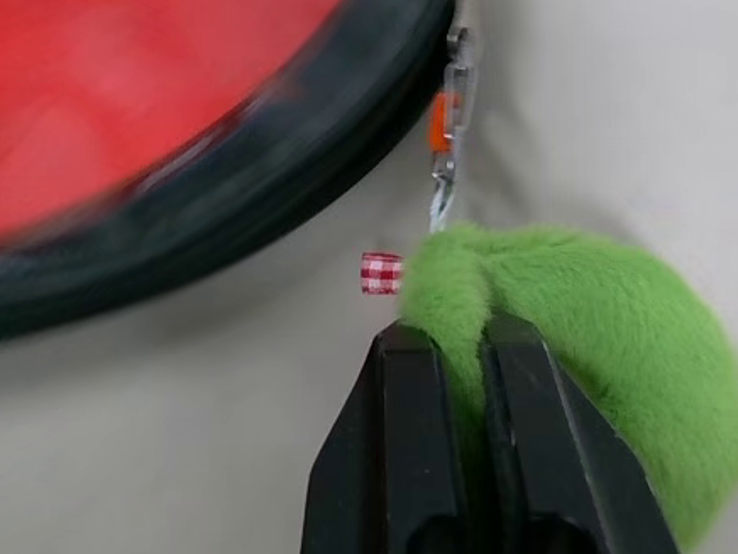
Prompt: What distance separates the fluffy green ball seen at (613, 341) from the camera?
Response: 92 mm

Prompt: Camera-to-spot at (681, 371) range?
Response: 92 mm

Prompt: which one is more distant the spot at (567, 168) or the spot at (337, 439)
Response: the spot at (567, 168)

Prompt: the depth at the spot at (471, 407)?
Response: 78 mm

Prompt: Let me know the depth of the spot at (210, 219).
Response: 110 mm

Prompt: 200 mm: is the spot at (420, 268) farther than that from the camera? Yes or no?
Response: no

